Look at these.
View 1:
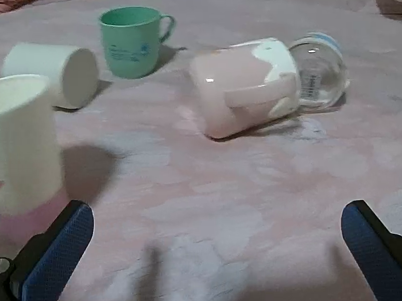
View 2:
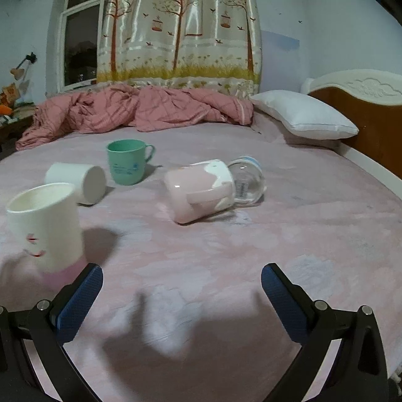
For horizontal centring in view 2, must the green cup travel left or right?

right

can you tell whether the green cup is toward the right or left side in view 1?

left

